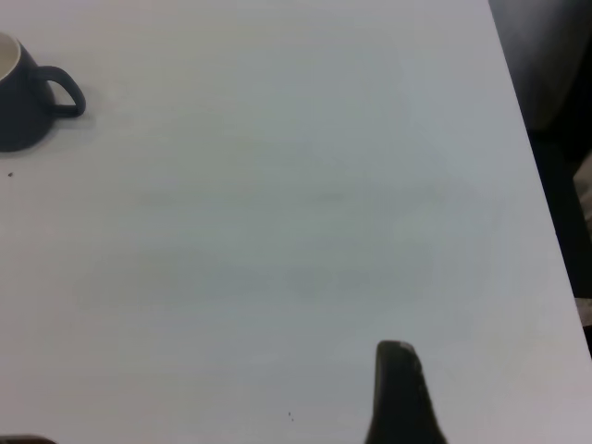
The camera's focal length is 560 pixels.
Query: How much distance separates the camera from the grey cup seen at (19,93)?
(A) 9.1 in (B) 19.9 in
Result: B
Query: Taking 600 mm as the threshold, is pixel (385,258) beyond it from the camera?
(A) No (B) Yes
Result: A
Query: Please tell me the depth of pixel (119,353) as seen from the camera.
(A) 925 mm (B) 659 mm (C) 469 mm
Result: C
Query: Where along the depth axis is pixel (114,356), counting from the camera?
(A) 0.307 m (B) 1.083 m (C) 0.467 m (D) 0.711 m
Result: C
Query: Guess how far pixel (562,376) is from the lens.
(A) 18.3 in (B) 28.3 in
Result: A
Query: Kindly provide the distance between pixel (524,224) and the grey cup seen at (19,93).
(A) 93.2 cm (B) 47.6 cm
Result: B
